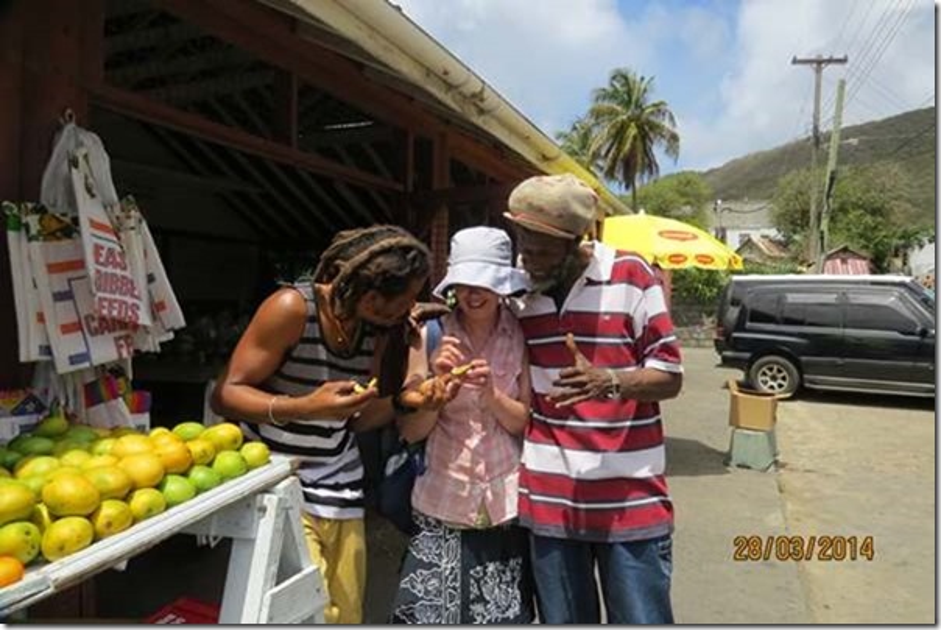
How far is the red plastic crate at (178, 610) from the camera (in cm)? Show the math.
Edges: (148, 617), (218, 617)
Physical span ≈ 20.8 cm
Apparent span = 218 - 148 = 70 px
Focal length ≈ 740 px
Distance = focal length × physical span / apparent span = 740 × 20.8 / 70 = 219.9 cm
